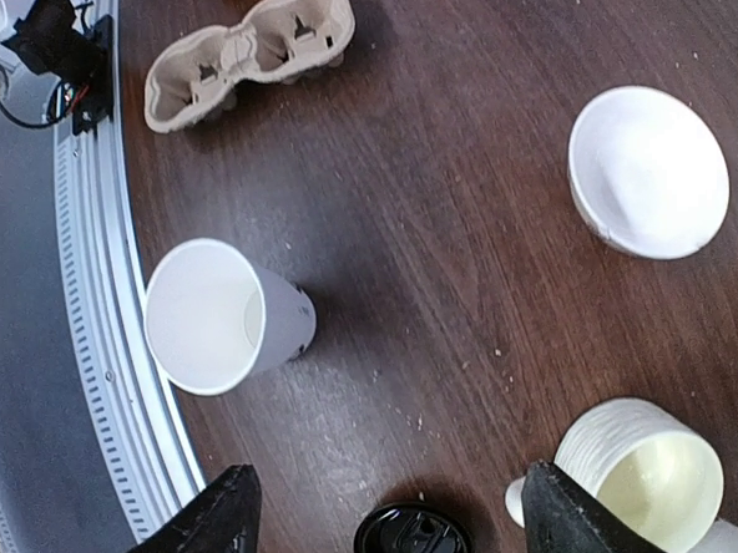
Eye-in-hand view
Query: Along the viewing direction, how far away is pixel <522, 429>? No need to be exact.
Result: 278 mm
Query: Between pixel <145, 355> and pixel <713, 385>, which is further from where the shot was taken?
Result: Pixel <145, 355>
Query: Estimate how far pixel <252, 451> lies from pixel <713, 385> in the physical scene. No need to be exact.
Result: 376 mm
